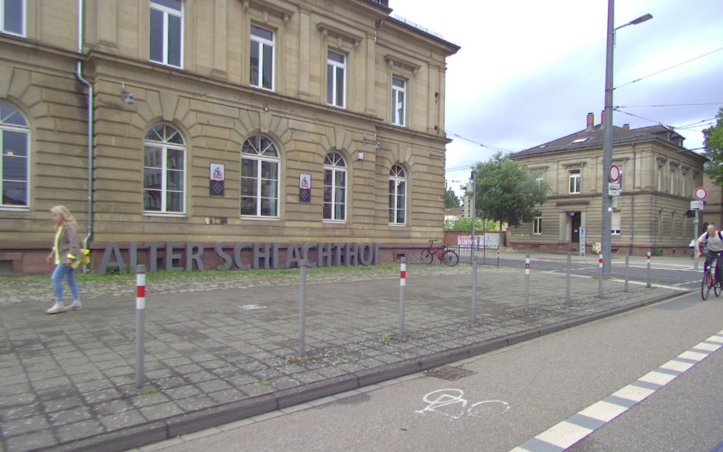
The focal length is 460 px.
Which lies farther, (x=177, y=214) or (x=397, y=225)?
(x=397, y=225)

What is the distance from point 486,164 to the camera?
44.0 m

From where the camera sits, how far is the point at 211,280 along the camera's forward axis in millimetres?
11987

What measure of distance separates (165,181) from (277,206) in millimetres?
4054

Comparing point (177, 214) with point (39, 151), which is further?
point (177, 214)

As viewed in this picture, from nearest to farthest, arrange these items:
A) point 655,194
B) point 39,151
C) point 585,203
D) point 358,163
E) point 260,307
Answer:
point 260,307, point 39,151, point 358,163, point 655,194, point 585,203

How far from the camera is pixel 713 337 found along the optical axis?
7.39 meters

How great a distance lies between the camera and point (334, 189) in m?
18.3

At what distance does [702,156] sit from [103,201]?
5637cm

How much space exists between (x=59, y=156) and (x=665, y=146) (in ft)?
153

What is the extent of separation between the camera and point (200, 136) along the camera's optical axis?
1433cm

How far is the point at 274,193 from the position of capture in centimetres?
1693

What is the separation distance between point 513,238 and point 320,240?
122ft

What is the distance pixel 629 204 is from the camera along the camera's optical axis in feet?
139

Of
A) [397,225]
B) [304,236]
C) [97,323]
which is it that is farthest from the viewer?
[397,225]

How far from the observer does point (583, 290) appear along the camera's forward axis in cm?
1252

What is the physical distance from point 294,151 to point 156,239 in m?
5.76

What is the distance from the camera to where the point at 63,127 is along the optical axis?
12.3 m

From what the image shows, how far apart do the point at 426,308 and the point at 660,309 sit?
517 cm

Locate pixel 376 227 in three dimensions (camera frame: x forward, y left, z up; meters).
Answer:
(20.13, -0.61, -0.07)

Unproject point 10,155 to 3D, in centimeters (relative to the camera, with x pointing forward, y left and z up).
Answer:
(1169, 922, 178)

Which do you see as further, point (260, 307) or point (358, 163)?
point (358, 163)

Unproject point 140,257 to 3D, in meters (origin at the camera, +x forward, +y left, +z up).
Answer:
(13.08, 6.42, -0.87)
